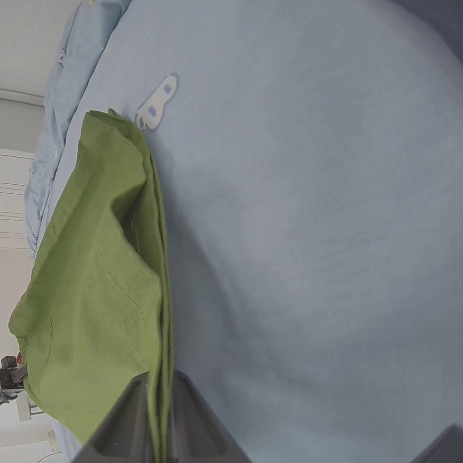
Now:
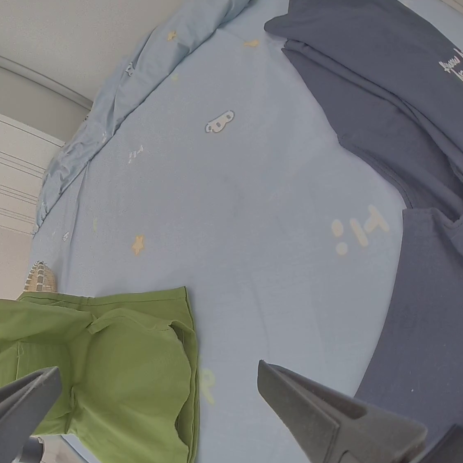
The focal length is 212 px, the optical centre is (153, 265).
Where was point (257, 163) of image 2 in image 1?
[245, 226]
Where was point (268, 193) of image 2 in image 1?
[276, 346]
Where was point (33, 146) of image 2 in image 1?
[9, 167]
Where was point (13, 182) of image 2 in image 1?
[4, 206]
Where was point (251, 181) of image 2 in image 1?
[230, 288]
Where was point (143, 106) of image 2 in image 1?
[82, 102]
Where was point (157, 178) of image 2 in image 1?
hidden
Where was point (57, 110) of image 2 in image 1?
[25, 121]
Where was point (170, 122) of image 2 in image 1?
hidden
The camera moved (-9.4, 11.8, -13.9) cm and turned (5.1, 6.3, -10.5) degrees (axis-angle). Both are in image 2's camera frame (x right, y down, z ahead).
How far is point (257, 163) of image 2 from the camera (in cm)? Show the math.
In image 1: (245, 226)
Lens distortion: too large to triangulate
Depth by eye ≈ 22.0 cm
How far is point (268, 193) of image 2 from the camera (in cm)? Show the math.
In image 1: (276, 346)
Lens distortion: too large to triangulate
Depth by eye ≈ 20.4 cm
